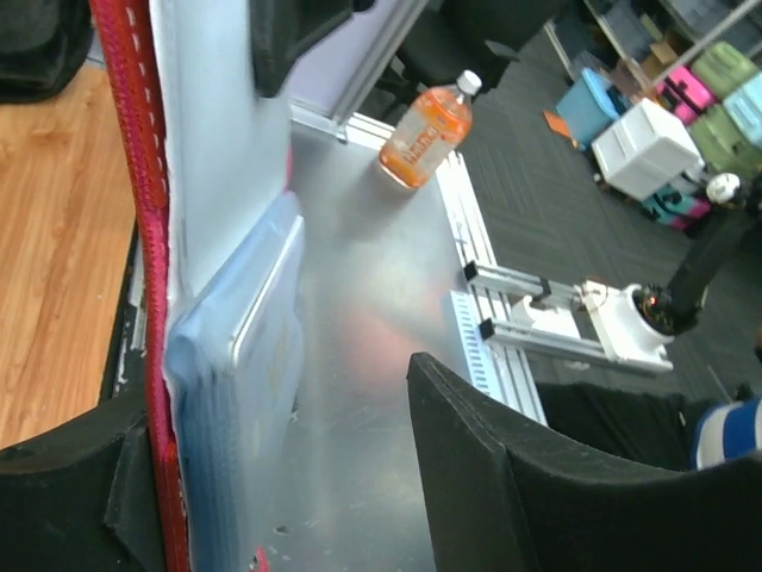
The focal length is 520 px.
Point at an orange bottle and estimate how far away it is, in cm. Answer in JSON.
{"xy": [436, 124], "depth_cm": 79.6}
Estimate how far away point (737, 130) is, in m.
3.37
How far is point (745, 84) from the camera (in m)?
3.41
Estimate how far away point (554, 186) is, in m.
3.26
